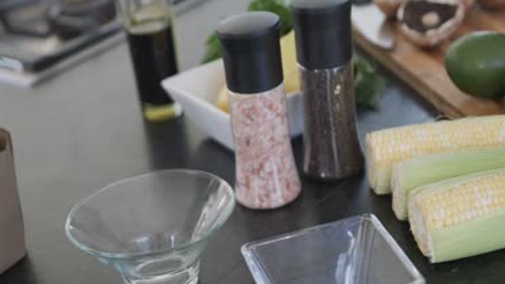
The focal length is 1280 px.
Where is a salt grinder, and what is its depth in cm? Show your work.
Location: (259, 111)
Opposite edges: (247, 14), (270, 207)
Span in pixels = sqrt((270 - 247)^2 + (207 - 14)^2) = 194 px
Actual span ≈ 18.3 cm
Distance from the camera = focal length * actual span / span in pixels = 1280 * 18.3 / 194 = 120.7 cm
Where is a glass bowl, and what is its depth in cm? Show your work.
Location: (152, 229)
Opposite edges: (77, 246), (233, 206)
Span in pixels = sqrt((233 - 77)^2 + (246 - 206)^2) = 161 px
Actual span ≈ 15.0 cm
Distance from the camera = focal length * actual span / span in pixels = 1280 * 15.0 / 161 = 119.3 cm
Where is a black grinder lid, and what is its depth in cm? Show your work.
Location: (251, 51)
Opposite edges: (248, 14), (255, 92)
Span in pixels = sqrt((255 - 248)^2 + (92 - 14)^2) = 78 px
Actual span ≈ 7.1 cm
Distance from the camera = focal length * actual span / span in pixels = 1280 * 7.1 / 78 = 116.5 cm
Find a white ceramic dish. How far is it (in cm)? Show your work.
Location: (206, 97)
Opposite edges: (162, 85), (302, 128)
Span in pixels = sqrt((302 - 162)^2 + (128 - 85)^2) = 146 px
Actual span ≈ 15.6 cm
Distance from the camera = focal length * actual span / span in pixels = 1280 * 15.6 / 146 = 136.8 cm
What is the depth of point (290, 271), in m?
1.113
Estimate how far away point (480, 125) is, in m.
1.212
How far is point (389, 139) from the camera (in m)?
1.210
